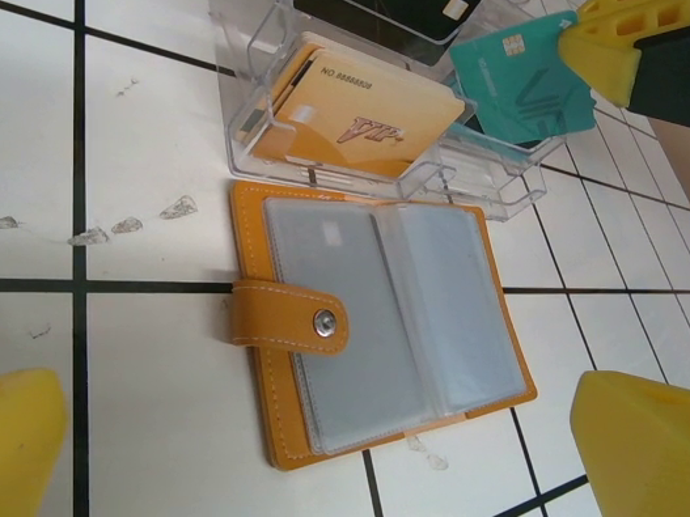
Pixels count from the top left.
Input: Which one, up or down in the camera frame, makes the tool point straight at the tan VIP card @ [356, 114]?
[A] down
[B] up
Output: [B]
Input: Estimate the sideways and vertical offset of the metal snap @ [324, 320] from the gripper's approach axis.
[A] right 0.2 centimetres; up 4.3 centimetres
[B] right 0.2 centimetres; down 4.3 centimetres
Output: [B]
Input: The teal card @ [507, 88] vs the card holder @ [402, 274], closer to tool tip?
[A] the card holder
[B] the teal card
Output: [A]
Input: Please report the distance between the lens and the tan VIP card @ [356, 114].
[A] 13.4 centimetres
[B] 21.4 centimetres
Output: [B]
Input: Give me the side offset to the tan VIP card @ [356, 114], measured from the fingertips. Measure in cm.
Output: Right 1.6 centimetres
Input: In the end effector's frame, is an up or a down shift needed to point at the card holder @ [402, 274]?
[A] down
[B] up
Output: [A]
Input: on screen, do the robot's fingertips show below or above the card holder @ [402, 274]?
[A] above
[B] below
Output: [B]
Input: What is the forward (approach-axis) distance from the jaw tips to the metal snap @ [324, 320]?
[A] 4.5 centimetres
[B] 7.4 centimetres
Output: [B]
